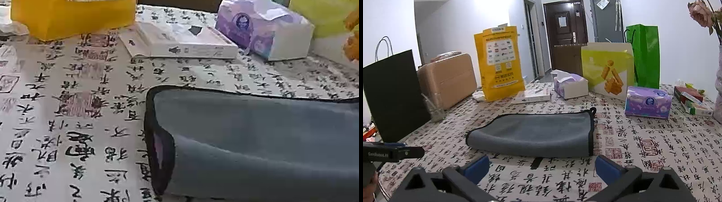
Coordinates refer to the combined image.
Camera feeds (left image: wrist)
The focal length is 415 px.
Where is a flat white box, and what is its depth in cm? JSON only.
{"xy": [179, 42], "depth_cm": 55.2}
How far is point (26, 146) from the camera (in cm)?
34.3
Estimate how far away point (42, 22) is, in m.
0.551
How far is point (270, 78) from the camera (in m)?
0.546
